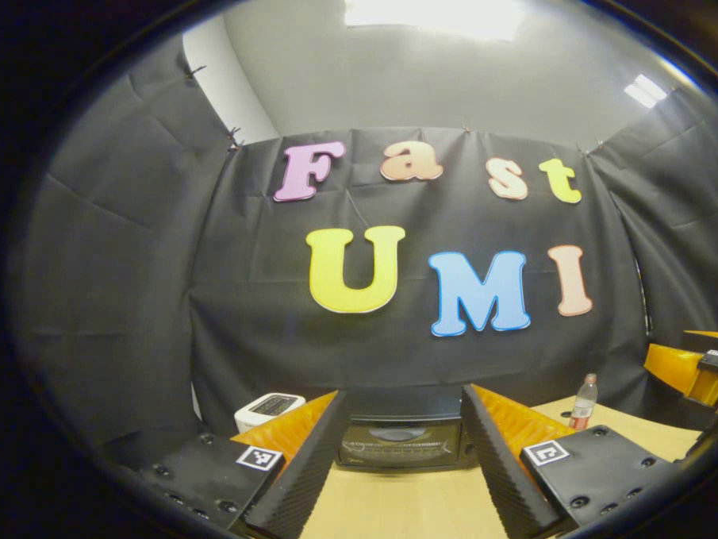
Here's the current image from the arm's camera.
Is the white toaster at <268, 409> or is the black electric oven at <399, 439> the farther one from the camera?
The white toaster.
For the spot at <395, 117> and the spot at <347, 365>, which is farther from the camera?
The spot at <395, 117>.
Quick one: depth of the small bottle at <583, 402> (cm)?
38.6 centimetres.
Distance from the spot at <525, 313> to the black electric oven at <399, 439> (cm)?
67.0 centimetres.
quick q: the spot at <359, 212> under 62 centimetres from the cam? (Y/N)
N.
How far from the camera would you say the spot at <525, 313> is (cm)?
76.4 centimetres.
